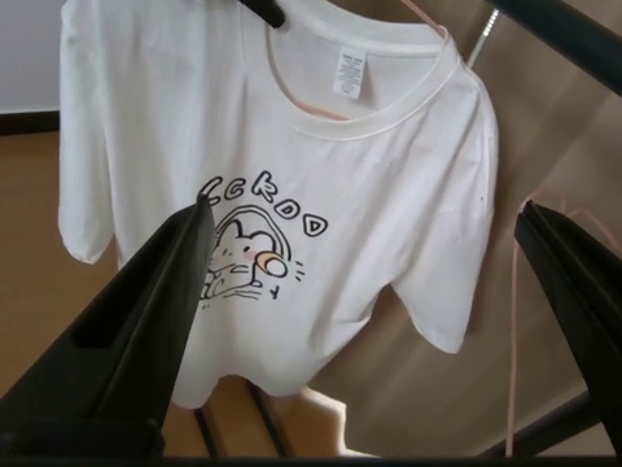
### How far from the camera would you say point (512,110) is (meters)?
It's about 0.554 m away.

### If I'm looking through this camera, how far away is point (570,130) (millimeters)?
About 477 mm from the camera.

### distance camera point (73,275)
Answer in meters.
It's 1.383 m away.

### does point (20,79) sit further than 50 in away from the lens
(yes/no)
Yes

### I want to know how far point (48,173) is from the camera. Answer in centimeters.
I'd say 161.9 cm.

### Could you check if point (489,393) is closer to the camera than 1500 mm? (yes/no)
Yes

